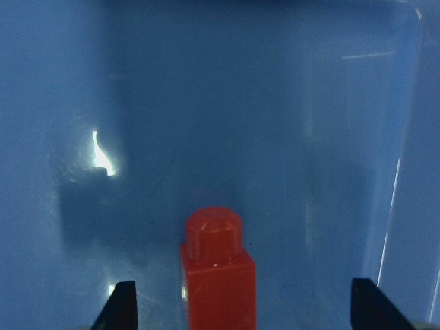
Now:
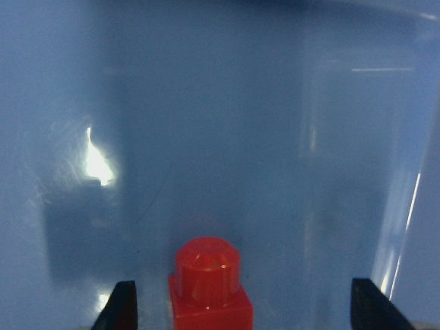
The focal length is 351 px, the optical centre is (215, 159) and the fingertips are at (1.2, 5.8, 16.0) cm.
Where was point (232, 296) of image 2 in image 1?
[236, 256]
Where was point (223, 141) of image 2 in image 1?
[223, 122]
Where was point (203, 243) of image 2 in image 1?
[209, 212]
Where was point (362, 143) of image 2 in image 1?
[350, 123]
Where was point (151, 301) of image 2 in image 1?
[163, 268]
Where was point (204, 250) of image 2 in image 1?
[210, 217]
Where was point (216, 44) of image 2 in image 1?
[213, 38]
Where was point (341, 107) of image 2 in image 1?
[332, 92]
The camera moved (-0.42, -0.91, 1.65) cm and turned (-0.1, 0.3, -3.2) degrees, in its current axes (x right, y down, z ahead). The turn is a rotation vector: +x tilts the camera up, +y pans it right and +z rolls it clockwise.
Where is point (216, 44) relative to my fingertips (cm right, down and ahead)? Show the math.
Match in image 1: (213, 38)
Lens distortion: small
Without the rotation = (213, 38) rotated by (0.1, -0.3, 3.2) degrees = (218, 37)
Shift in y = 37 - 44 = -7 px, too small to triangulate
Depth by eye ~ 14.4 cm
Right of the camera = (x - centre x) * depth / focal length = (216 - 215) * 14.4 / 351 = 0.0 cm
Down from the camera = (y - centre y) * depth / focal length = (44 - 159) * 14.4 / 351 = -4.7 cm
From the fingertips = (right, down, depth) - fingertips = (0.0, -4.7, 14.4) - (1.2, 5.8, 16.0) = (-1.2, -10.5, -1.6) cm
Between the fingers? no
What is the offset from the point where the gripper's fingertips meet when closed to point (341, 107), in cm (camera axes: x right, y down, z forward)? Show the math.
Match in image 1: (332, 92)
Lens distortion: small
Without the rotation = (332, 92) rotated by (0.1, -0.3, 3.2) degrees = (334, 98)
Shift in y = 98 - 107 = -9 px, too small to triangulate
Depth by eye ~ 16.3 cm
Right of the camera = (x - centre x) * depth / focal length = (341 - 215) * 16.3 / 351 = 5.9 cm
Down from the camera = (y - centre y) * depth / focal length = (107 - 159) * 16.3 / 351 = -2.4 cm
From the fingertips = (right, down, depth) - fingertips = (5.9, -2.4, 16.3) - (1.2, 5.8, 16.0) = (4.7, -8.2, 0.3) cm
Between the fingers? no
